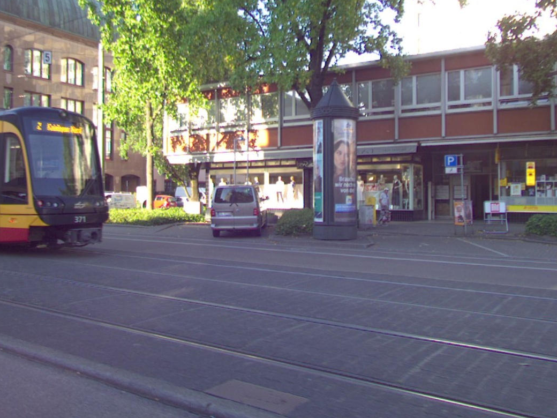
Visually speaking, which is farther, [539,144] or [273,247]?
[539,144]

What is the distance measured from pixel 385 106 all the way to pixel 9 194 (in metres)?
25.5

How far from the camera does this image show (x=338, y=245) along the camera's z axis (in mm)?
17138

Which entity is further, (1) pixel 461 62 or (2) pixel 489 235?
(1) pixel 461 62

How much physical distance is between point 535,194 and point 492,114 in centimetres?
423

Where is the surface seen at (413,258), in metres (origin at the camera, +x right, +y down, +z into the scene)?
(3.53, 1.24, 14.30)

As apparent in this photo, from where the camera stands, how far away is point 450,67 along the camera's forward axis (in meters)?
25.2

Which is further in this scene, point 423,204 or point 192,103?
point 423,204

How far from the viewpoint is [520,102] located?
2771 centimetres

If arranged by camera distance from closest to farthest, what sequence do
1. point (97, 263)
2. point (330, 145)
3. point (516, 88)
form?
point (97, 263), point (330, 145), point (516, 88)

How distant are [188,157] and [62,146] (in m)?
20.6

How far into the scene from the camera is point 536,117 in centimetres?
2342

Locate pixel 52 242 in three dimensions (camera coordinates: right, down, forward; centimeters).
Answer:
(-476, 68, 1105)

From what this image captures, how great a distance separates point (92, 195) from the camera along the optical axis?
11.5 meters

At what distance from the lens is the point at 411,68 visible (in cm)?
2356

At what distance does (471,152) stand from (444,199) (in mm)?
2917

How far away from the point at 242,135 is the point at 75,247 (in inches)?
792

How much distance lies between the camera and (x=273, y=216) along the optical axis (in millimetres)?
27104

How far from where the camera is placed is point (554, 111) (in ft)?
75.4

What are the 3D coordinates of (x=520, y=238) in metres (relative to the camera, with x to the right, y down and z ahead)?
(8.24, 0.96, 18.79)

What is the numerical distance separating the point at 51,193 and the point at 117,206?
1.47 m

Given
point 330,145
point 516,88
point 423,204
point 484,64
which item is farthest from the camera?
point 423,204

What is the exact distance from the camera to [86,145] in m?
13.5
